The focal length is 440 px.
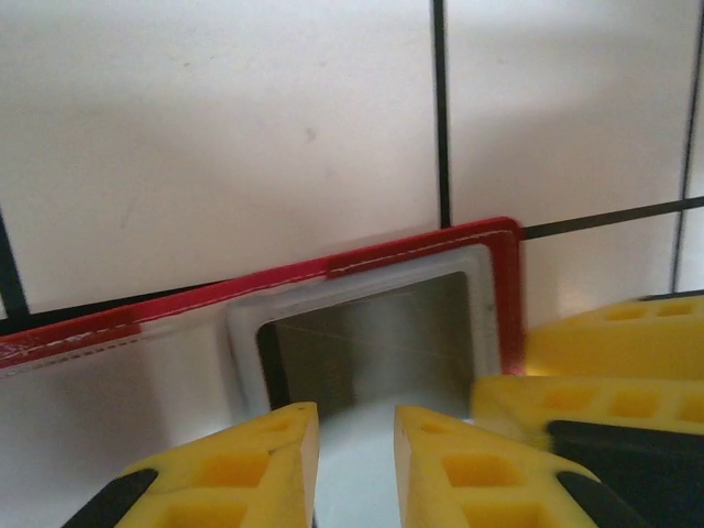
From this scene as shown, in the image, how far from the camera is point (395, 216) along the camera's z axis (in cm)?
11.2

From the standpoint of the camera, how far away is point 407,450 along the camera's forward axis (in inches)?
2.94

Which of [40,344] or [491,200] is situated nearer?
[40,344]

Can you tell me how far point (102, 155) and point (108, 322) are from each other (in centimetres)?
3.4

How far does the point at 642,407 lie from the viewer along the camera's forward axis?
0.080m

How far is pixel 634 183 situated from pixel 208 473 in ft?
0.494

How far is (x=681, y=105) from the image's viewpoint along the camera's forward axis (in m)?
0.143

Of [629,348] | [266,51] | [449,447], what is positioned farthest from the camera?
[629,348]

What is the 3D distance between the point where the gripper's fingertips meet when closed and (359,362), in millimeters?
19

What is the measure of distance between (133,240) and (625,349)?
126 millimetres

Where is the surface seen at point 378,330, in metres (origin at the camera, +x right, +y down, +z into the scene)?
(0.007, 0.016, 0.110)

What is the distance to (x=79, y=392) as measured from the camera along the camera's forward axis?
0.088m

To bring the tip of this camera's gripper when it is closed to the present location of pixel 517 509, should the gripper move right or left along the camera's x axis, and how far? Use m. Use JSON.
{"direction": "right", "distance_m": 0.021}

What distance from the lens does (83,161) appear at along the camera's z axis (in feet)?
0.278

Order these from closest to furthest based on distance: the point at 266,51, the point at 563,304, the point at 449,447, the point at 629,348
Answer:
the point at 449,447 → the point at 266,51 → the point at 629,348 → the point at 563,304

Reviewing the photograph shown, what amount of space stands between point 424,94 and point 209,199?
2.30 inches

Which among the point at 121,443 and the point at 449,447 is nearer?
the point at 449,447

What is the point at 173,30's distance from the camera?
0.086 metres

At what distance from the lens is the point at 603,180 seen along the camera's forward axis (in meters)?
0.137

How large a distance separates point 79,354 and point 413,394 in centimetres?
8.0

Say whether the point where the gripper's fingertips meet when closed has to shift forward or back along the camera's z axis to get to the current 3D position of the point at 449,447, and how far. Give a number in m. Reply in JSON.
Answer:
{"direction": "back", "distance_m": 0.023}

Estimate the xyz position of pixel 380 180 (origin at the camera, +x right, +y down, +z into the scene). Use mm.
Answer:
(8, -21, 109)

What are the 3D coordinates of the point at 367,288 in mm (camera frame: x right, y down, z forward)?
(4, 5, 107)

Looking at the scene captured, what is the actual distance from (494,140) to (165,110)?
83 mm

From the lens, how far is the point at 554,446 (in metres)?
0.077

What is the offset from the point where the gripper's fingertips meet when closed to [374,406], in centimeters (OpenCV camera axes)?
(0.5, 0.3, 2.1)

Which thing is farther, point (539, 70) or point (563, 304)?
point (563, 304)
